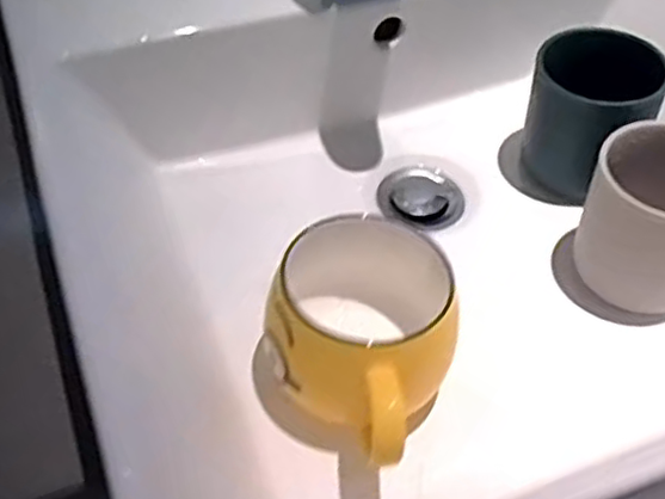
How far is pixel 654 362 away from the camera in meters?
0.47

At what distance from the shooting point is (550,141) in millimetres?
530

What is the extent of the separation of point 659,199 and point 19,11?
40.2 cm

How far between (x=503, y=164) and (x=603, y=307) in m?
0.14

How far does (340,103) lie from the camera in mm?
564

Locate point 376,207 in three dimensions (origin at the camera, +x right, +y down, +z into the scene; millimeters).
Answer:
(32, -30, 547)

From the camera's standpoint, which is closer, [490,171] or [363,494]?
[363,494]

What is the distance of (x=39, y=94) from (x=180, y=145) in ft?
0.41

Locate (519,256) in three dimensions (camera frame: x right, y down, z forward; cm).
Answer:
(12.6, 0.4, 51.7)

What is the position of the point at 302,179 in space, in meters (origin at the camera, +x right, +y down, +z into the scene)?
(-0.021, -0.050, 0.545)

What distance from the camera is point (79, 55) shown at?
0.45 meters

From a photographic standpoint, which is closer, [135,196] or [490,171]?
[135,196]

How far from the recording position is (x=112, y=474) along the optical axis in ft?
0.94

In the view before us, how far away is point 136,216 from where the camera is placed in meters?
0.47

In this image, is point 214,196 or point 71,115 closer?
point 71,115

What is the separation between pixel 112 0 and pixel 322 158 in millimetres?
177

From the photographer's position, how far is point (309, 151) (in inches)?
21.98

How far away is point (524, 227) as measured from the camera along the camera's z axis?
0.53 m

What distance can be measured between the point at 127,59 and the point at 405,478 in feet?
0.95

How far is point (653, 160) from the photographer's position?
45.3cm

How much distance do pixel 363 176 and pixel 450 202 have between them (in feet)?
0.21

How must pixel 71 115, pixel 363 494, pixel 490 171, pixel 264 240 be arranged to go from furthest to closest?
pixel 490 171 → pixel 264 240 → pixel 71 115 → pixel 363 494

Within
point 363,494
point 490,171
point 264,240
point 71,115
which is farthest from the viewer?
point 490,171
